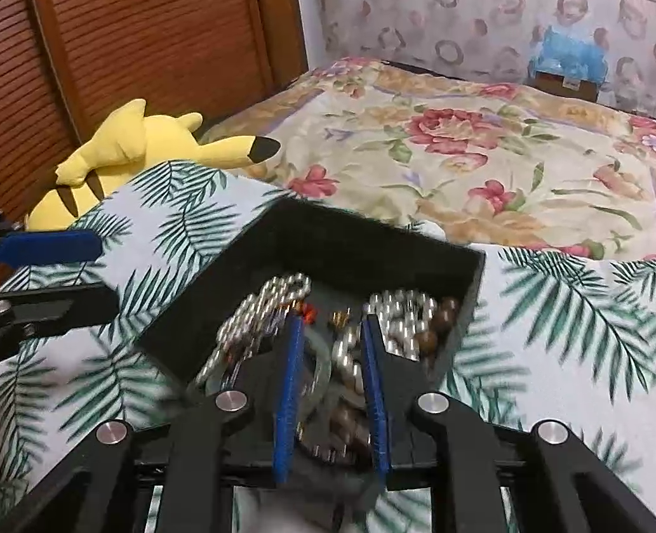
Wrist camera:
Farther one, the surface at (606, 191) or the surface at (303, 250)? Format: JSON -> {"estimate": "surface at (606, 191)"}
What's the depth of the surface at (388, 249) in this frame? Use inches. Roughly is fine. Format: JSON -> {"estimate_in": 8}
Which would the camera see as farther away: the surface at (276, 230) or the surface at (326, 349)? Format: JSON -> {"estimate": "surface at (276, 230)"}
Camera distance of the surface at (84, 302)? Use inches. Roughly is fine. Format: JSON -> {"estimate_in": 5}
